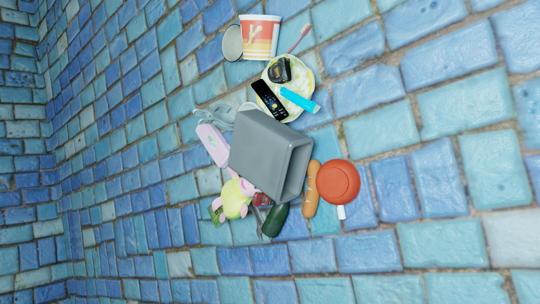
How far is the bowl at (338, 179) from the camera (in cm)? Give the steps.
Opposite edges: (338, 158), (338, 205)
Actual size across the line of sight: about 12.0 cm
Apparent size = 205 - 158 = 47 px
Focal length: about 390 px
Depth = focal length * actual size / apparent size = 390 * 12.0 / 47 = 99.6 cm
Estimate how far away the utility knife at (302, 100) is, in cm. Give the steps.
Opposite edges: (279, 91), (318, 110)
Actual size across the line of sight: about 11.5 cm
Apparent size = sqrt((318 - 279)^2 + (110 - 91)^2) = 43 px
Depth = focal length * actual size / apparent size = 390 * 11.5 / 43 = 104.3 cm
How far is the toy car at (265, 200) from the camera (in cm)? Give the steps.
Opposite edges: (251, 202), (275, 202)
Actual size across the line of sight: about 6.9 cm
Apparent size = 275 - 251 = 24 px
Depth = focal length * actual size / apparent size = 390 * 6.9 / 24 = 112.1 cm
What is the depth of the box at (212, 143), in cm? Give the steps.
Opposite edges: (199, 124), (226, 166)
Actual size across the line of sight: about 17.6 cm
Apparent size = sqrt((226 - 199)^2 + (166 - 124)^2) = 50 px
Depth = focal length * actual size / apparent size = 390 * 17.6 / 50 = 137.3 cm
